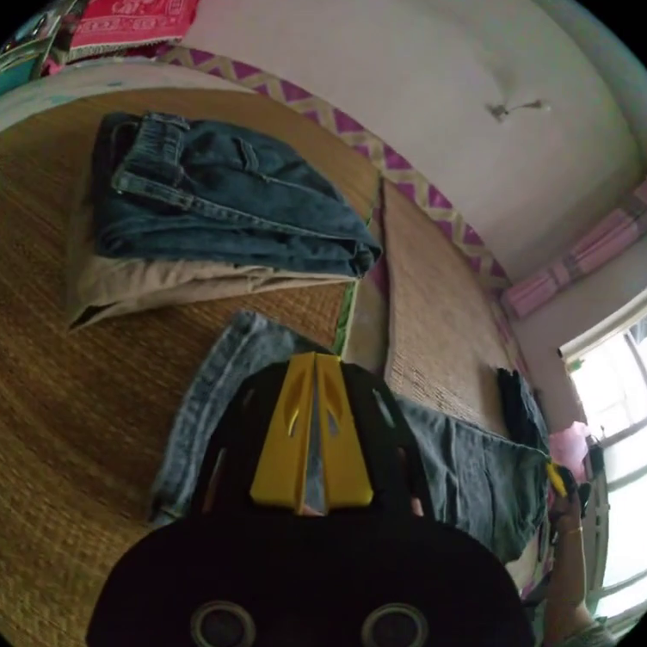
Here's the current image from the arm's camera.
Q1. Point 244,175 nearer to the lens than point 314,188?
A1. Yes.

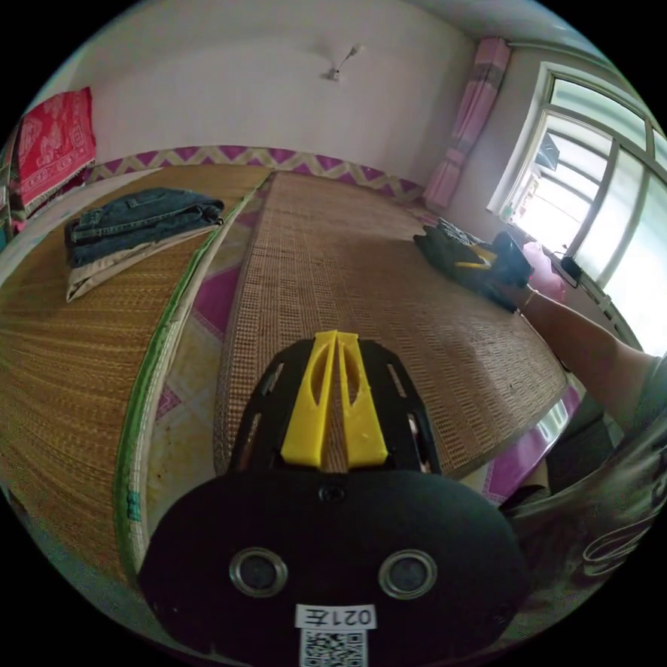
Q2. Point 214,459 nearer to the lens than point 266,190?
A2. Yes.

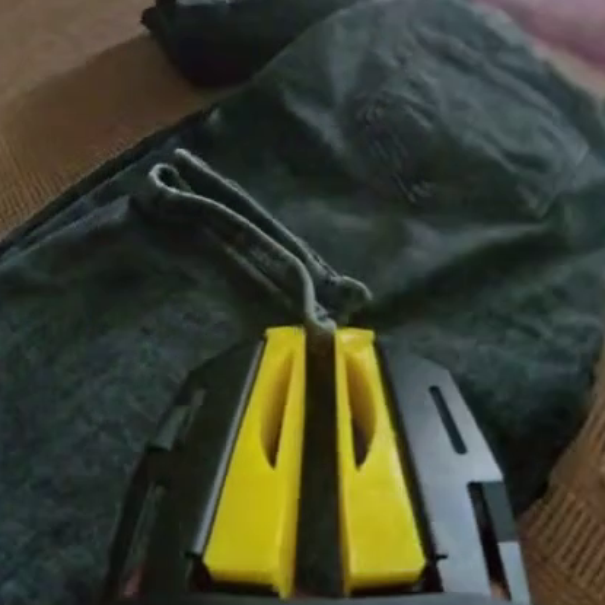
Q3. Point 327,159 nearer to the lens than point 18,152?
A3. Yes.

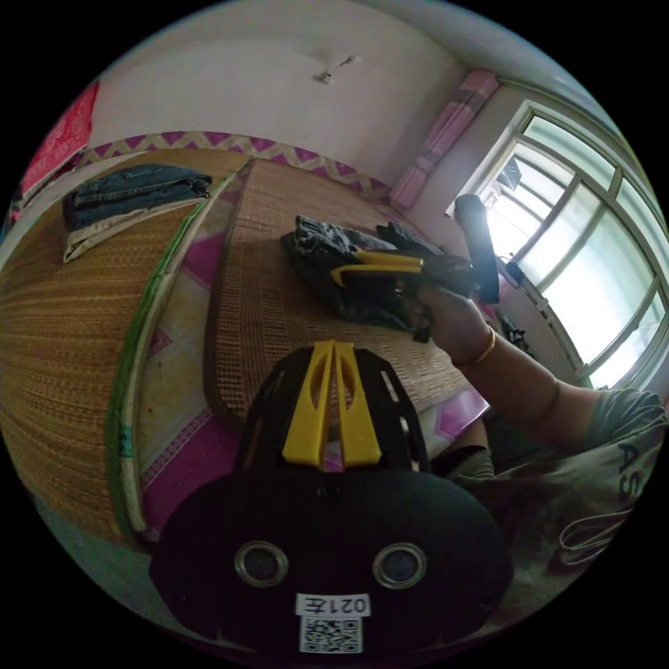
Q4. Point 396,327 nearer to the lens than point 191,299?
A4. No.

